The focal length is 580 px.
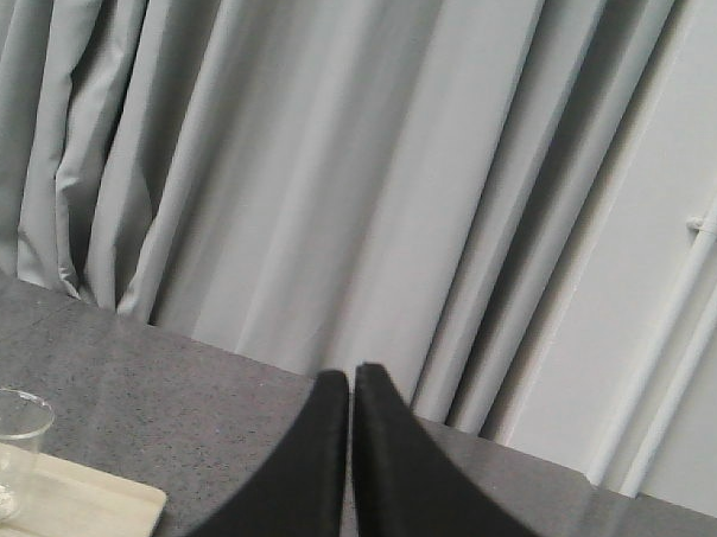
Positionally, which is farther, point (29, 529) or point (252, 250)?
point (252, 250)

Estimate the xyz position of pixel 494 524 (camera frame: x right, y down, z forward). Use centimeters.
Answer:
(1.5, 2.9, 6.7)

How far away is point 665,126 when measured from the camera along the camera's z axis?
2.230ft

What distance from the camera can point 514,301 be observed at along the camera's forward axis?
0.73 meters

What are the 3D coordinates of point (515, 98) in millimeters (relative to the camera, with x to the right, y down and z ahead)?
(183, -198, 676)

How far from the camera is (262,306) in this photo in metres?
0.72

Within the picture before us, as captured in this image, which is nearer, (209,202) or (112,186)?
(112,186)

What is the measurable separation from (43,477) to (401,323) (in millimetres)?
437

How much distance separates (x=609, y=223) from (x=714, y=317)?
0.545 ft

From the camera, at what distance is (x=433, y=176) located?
693 mm

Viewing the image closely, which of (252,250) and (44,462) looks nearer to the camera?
(44,462)

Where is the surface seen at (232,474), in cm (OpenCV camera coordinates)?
(-10.5, 17.1, 48.9)

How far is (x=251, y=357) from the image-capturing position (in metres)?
0.74

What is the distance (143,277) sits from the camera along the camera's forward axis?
2.323 feet

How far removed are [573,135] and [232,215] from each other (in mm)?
430

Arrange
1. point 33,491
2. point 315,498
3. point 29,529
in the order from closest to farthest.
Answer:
point 315,498 < point 29,529 < point 33,491

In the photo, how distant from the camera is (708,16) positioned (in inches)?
25.76

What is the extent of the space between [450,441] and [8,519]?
484 mm

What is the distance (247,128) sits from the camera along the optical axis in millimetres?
716

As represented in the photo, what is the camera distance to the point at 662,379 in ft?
2.40

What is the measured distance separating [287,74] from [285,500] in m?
0.68

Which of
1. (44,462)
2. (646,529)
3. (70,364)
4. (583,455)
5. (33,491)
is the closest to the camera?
(33,491)

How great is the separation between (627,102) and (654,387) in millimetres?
349
